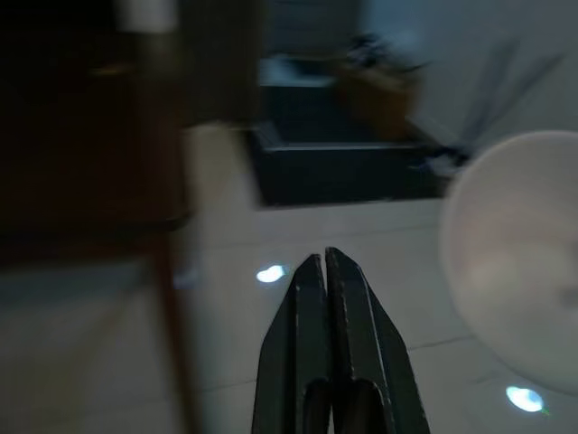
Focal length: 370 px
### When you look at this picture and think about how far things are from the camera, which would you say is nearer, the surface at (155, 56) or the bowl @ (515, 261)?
the bowl @ (515, 261)

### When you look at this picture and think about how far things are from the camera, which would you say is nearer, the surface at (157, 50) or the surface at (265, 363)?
the surface at (265, 363)

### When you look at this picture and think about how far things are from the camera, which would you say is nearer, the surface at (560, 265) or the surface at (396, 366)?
the surface at (396, 366)

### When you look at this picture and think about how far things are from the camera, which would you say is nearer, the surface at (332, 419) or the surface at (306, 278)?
the surface at (332, 419)

